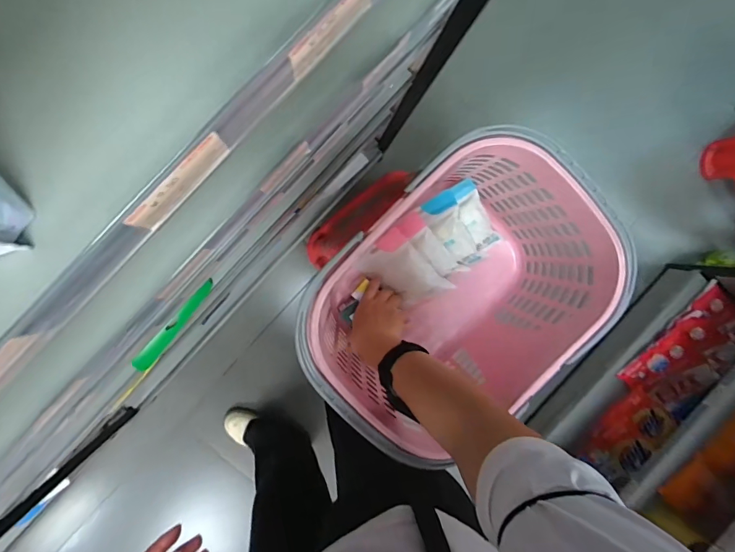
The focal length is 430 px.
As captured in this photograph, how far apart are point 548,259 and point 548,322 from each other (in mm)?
115

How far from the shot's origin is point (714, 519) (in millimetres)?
886

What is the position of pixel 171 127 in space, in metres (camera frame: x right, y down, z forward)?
(-0.089, -0.068, 0.197)

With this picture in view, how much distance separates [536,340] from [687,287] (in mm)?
873

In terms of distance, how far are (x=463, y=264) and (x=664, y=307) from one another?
0.87 m

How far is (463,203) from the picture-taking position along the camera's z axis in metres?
0.72

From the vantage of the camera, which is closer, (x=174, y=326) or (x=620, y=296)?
(x=620, y=296)

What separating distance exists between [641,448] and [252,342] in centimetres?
113.5

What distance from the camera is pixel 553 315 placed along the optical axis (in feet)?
2.14

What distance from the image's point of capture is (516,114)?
6.256 feet

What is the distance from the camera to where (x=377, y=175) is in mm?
1190

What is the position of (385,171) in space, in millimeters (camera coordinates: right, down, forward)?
(48, -284, 1183)

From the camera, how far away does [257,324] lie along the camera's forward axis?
1278 mm

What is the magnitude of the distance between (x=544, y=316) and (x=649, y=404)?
803 mm

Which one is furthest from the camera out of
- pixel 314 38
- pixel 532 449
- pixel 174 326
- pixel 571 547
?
pixel 174 326

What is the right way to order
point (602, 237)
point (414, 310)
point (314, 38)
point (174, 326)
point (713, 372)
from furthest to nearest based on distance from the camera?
point (713, 372)
point (414, 310)
point (174, 326)
point (602, 237)
point (314, 38)

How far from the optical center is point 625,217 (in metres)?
1.47

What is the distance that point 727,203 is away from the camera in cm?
135.7

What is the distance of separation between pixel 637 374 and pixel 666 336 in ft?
0.43

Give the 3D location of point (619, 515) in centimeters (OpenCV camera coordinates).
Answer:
(14.7, 13.9, 25.3)

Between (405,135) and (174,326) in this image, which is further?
(405,135)

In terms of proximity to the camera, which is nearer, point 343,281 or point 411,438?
point 411,438

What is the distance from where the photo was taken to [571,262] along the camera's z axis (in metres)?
0.64
